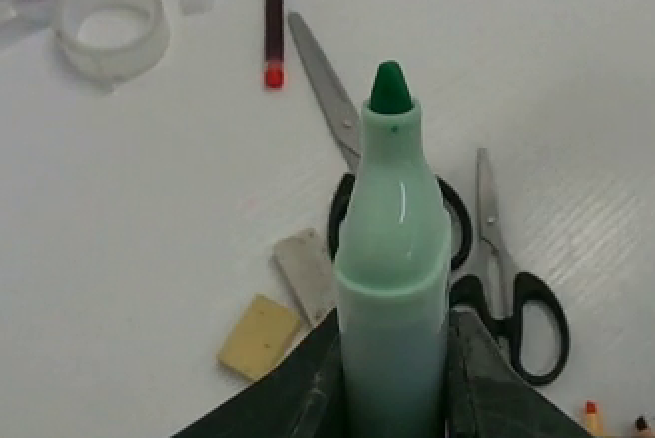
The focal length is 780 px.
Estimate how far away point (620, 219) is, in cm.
37.1
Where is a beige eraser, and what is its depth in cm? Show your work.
Position in the image: (264, 329)
Edges: (238, 370), (282, 306)
Apparent size = sqrt((282 - 238)**2 + (370 - 306)**2) = 78 px
True size ~ 3.1 cm
Distance = focal length * true size / apparent size = 780 * 3.1 / 78 = 31.0 cm
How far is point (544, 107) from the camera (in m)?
0.390
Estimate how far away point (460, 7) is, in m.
0.406
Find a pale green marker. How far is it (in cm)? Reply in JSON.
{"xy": [394, 237], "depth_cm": 9.9}
